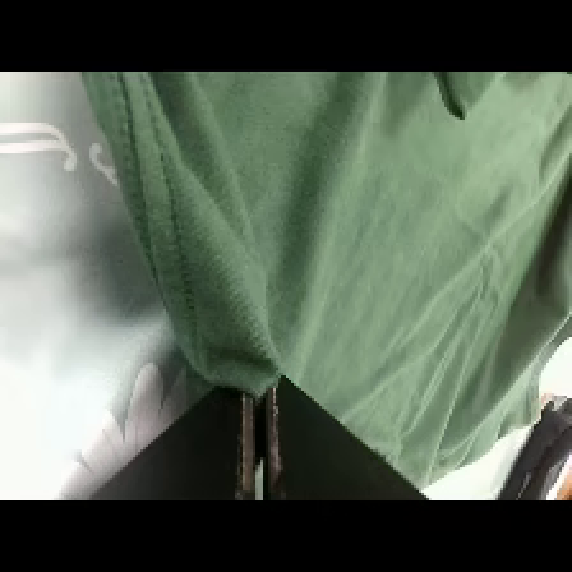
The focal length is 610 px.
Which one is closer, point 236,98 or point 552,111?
point 236,98

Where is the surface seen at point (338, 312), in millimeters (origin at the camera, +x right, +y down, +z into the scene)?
(32, 8, 274)

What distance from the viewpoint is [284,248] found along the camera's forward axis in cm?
22.3

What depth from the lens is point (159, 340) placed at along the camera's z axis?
0.648 feet

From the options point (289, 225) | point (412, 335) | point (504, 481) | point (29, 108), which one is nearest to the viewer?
point (29, 108)

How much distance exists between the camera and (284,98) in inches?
7.75

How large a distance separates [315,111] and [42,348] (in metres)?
0.118

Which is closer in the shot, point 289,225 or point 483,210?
point 289,225

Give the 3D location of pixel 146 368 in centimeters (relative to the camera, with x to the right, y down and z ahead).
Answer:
(-3.9, 2.4, 19.8)

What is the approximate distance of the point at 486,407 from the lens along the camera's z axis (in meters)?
0.464

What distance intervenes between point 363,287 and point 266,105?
0.381 ft

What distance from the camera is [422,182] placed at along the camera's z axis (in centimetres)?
28.8

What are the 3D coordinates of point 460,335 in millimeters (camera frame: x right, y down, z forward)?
(126, 26, 399)

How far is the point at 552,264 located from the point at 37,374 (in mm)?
405

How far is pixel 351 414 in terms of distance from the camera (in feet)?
1.050

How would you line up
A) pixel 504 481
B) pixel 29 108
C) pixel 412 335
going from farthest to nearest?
pixel 504 481
pixel 412 335
pixel 29 108

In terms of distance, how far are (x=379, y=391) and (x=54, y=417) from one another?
200mm

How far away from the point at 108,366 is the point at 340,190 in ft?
0.353

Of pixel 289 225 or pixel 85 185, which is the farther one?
pixel 289 225

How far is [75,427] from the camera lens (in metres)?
0.185

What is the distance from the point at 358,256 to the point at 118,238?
0.424 ft

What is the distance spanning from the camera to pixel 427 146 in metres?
0.278

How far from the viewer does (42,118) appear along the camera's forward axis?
0.468 ft
